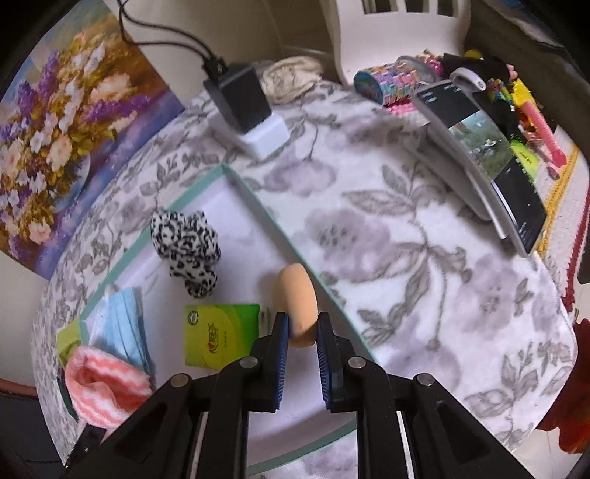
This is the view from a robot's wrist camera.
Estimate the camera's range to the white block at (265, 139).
About 20.5 centimetres
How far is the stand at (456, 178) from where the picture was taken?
About 15.8 centimetres
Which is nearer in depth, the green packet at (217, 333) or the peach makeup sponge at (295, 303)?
The peach makeup sponge
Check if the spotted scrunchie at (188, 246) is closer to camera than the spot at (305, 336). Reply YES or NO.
NO
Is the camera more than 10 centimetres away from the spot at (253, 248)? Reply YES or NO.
YES
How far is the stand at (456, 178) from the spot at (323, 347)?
About 18.4 centimetres
